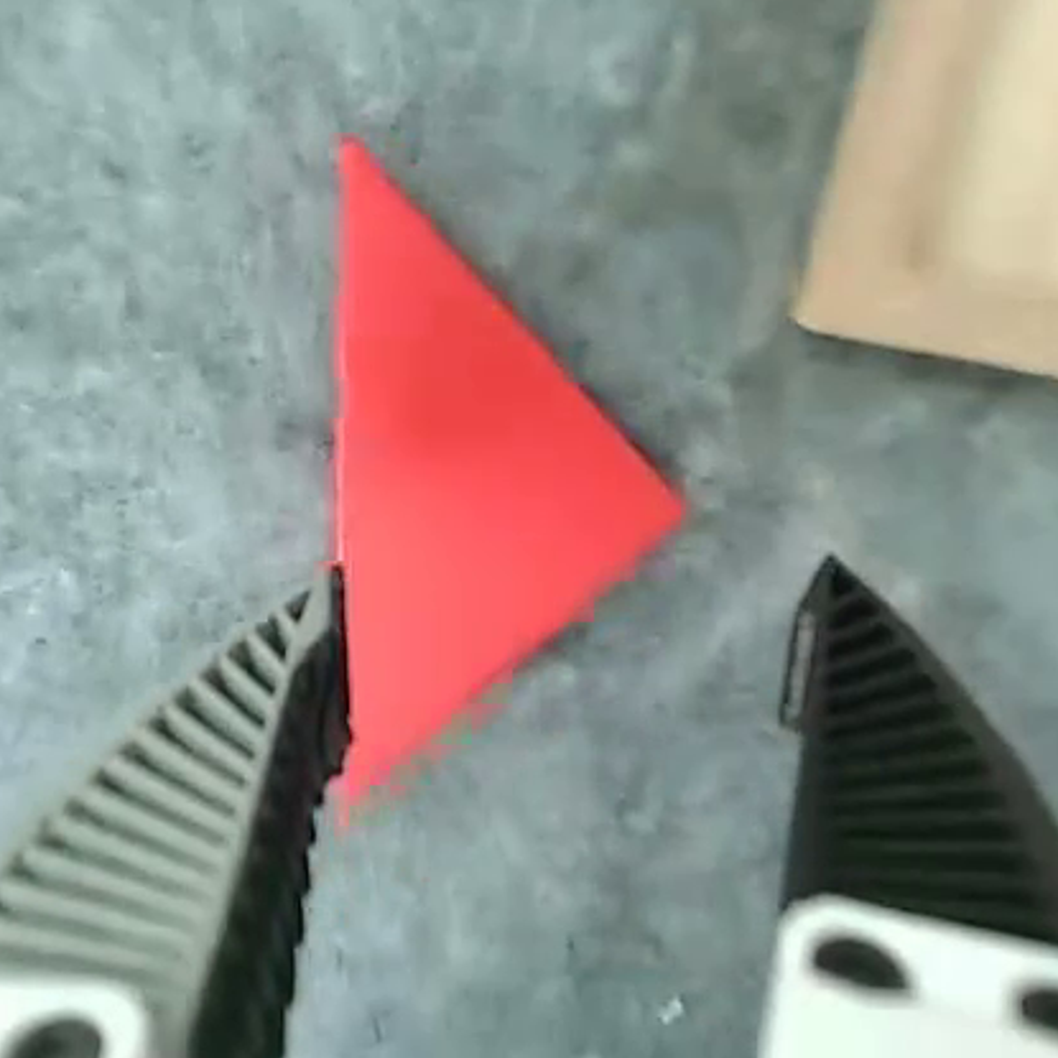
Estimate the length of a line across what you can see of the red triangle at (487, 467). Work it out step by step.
Physical span ≈ 4.2 cm
Edge pixels: (335, 470), (651, 465)
Span in the image = √((651 − 335)² + (470 − 465)²) = 316 px
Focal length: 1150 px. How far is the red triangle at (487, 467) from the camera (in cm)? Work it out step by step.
Distance from the camera = focal length × physical span ÷ span in the image = 1150 × 4.2 ÷ 316 = 15.3 cm
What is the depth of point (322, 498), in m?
0.157
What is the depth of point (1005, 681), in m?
0.165
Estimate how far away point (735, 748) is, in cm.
17.5
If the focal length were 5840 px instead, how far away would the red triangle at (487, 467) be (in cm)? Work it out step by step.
Distance from the camera = focal length × physical span ÷ span in the image = 5840 × 4.2 ÷ 316 = 77.6 cm
